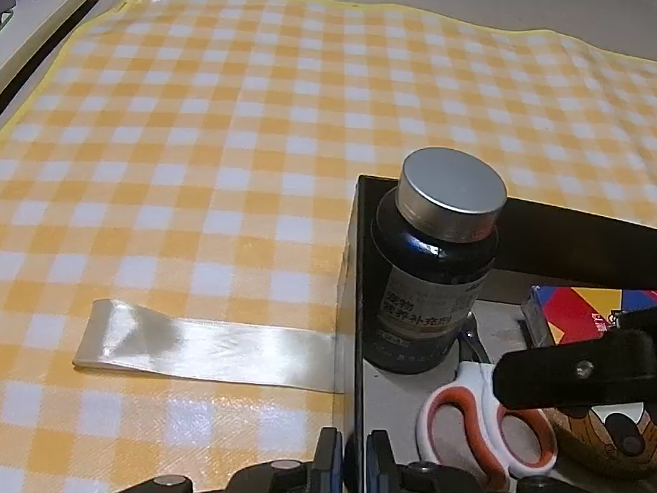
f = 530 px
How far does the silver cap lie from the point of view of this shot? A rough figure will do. 7in.
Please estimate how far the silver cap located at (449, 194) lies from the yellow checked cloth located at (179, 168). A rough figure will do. 8in.
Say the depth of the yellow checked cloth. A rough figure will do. 12in.
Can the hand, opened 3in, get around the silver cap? Yes.
